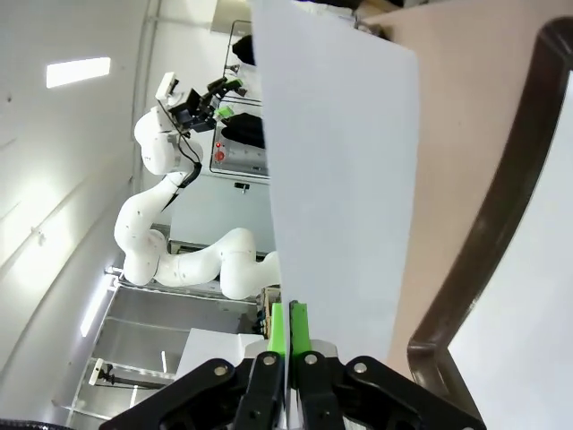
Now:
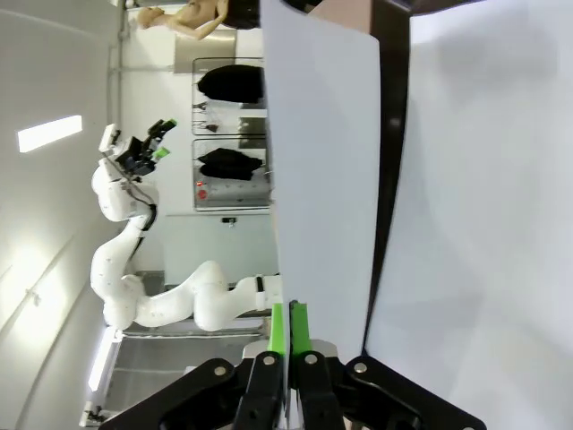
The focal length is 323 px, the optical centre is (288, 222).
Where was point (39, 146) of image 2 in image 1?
[66, 84]
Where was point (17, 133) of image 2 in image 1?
[46, 67]
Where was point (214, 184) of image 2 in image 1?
[233, 147]
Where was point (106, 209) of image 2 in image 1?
[148, 160]
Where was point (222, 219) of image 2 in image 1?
[235, 184]
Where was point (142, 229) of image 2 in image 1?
[179, 186]
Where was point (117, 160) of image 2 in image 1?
[170, 111]
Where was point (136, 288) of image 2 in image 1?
[160, 244]
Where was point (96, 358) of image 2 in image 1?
[90, 305]
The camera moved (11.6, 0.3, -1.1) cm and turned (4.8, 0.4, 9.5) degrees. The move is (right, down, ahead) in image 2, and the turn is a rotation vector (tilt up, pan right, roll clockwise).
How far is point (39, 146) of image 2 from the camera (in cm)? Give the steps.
Same point in image 1: (66, 84)
Lens distortion: too large to triangulate
Estimated depth ≈ 209.3 cm
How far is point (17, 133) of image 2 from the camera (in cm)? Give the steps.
Same point in image 1: (46, 67)
Lens distortion: too large to triangulate
Estimated depth ≈ 174.4 cm
